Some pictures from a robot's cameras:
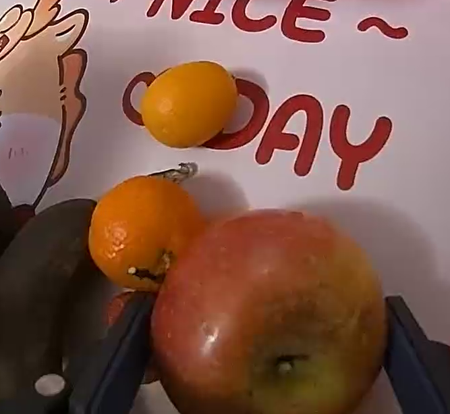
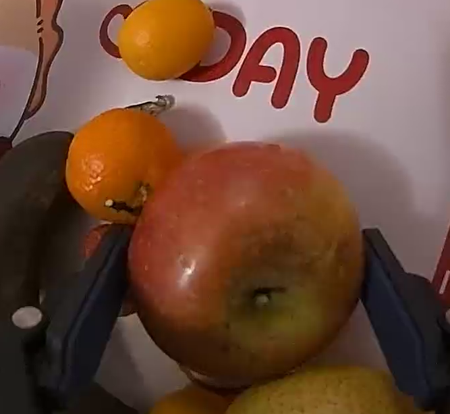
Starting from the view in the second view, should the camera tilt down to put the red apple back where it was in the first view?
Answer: no
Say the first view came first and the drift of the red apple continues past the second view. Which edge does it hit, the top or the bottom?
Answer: the top
